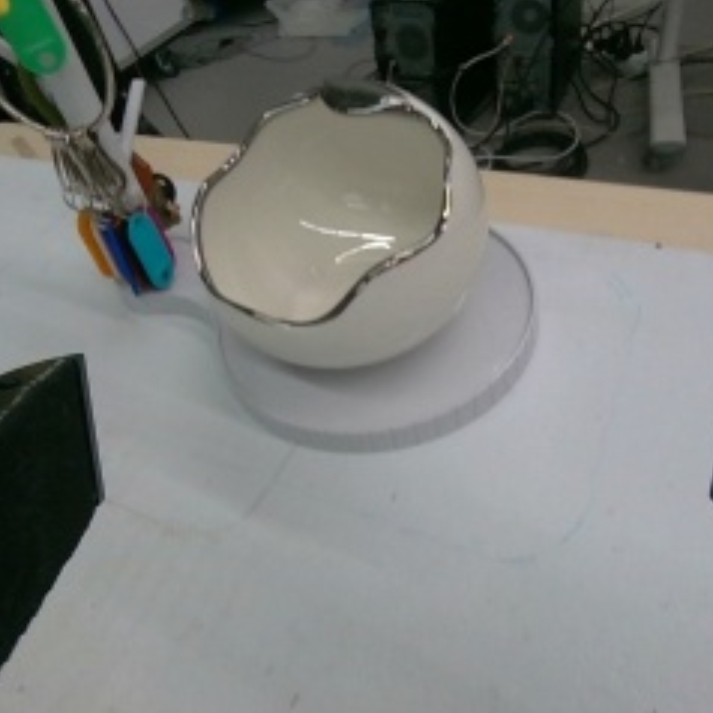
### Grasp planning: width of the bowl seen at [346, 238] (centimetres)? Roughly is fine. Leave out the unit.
13

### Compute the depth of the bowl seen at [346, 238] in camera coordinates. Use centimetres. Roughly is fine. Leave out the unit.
35

